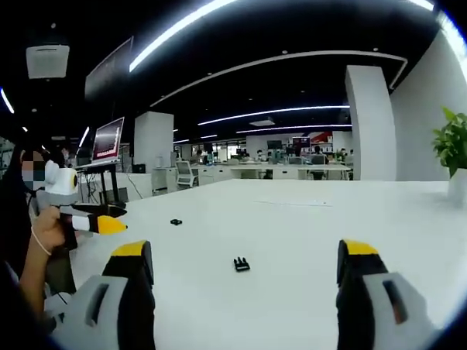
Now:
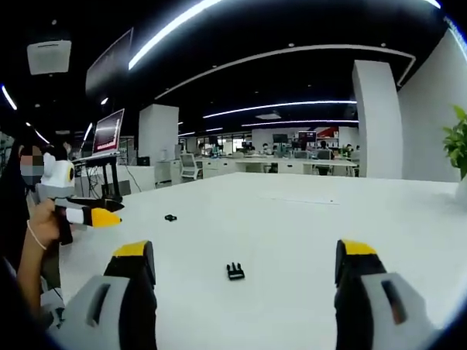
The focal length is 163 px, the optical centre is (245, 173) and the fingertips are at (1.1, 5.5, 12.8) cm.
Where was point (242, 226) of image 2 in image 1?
[243, 227]
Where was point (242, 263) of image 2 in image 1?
[246, 258]
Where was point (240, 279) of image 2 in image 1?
[246, 271]
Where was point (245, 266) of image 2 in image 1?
[249, 262]
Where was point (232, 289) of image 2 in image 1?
[233, 289]
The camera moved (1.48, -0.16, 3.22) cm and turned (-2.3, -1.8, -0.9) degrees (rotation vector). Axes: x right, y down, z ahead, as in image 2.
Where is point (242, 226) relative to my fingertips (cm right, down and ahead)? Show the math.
In image 1: (243, 227)
Lens distortion: small
Corrected for the turn = (243, 227) rotated by (2.3, 1.8, 0.9) degrees = (247, 220)
Parallax in y = 220 − 226 = -6 px, too small to triangulate
Depth ≈ 33.9 cm
Right of the camera ≈ -0.8 cm
Down from the camera ≈ 11.4 cm
From the fingertips = (right, down, depth) − fingertips = (-0.8, 11.4, 33.9) − (1.1, 5.5, 12.8) = (-1.9, 5.9, 21.1) cm
If I closed now, would that point be between the fingertips? no
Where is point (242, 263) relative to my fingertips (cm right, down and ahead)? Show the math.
In image 1: (246, 258)
Lens distortion: large, but it mostly cancels out here
Corrected for the turn = (246, 258) rotated by (2.3, 1.8, 0.9) degrees = (250, 250)
Parallax in y = 250 − 263 = -13 px
Pixels from centre = 250 − 173 = 77 px
Depth = (focal length × move down − pixels from centre × move ahead) ÷ parallax = (163 × (-0.16) − 77 × 3.22) ÷ (-13) = (-26.08 − 247.94) ÷ (-13) = -274.02 ÷ (-13) = 21.1 cm
Right of the camera ≈ -0.6 cm
Down from the camera ≈ 13.0 cm
From the fingertips = (right, down, depth) − fingertips = (-0.6, 13.0, 21.1) − (1.1, 5.5, 12.8) = (-1.7, 7.5, 8.3) cm
If I closed now, would that point be between the fingertips? no
